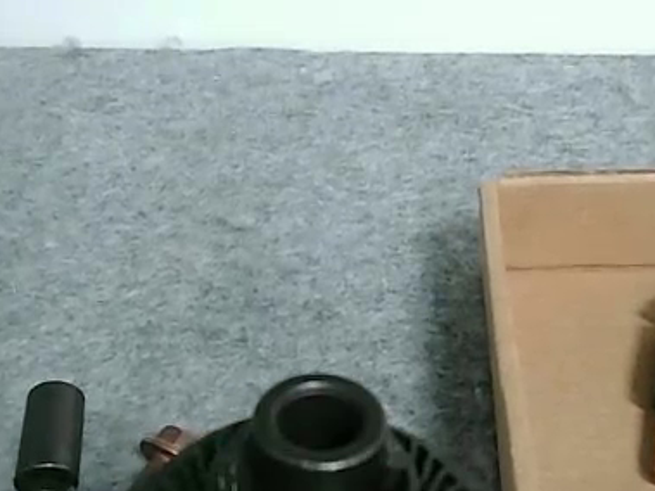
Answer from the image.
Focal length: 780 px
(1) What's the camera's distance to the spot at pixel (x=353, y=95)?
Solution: 16.1 inches
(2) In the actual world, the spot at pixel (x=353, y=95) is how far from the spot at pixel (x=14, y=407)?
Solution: 9.0 inches
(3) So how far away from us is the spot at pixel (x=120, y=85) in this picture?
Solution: 17.3 inches
